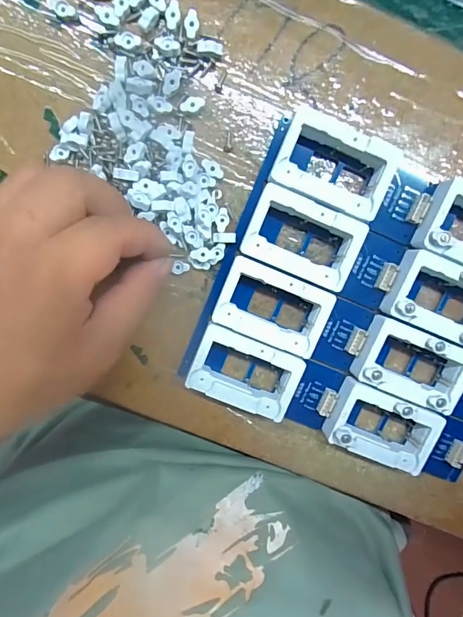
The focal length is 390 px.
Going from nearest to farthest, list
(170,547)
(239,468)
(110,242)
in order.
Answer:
1. (110,242)
2. (170,547)
3. (239,468)

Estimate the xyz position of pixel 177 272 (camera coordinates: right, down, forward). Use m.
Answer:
(-0.032, -0.021, 0.228)

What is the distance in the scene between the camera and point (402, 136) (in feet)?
0.730

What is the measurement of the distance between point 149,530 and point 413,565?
70.5cm

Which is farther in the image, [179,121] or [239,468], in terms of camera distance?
[239,468]

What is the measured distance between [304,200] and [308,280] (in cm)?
4.3

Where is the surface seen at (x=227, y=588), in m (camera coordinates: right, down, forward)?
(-0.002, 0.150, 0.207)

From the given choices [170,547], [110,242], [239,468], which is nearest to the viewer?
[110,242]

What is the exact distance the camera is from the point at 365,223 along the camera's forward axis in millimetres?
212

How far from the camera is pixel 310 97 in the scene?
0.220 metres

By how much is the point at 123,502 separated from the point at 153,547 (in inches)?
1.15

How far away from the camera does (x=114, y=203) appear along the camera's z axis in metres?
0.183

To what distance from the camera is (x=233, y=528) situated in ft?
0.736

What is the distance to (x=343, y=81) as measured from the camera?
220 millimetres

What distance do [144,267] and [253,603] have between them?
0.189 meters

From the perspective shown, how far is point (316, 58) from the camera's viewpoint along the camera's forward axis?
0.218 m

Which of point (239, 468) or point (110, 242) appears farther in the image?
point (239, 468)

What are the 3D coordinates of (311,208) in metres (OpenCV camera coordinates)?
(0.043, -0.054, 0.213)

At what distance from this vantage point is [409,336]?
8.72 inches

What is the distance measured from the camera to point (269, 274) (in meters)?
0.218

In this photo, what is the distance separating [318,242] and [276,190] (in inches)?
1.65

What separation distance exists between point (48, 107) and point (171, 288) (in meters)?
0.118

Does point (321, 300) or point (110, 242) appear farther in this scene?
point (321, 300)
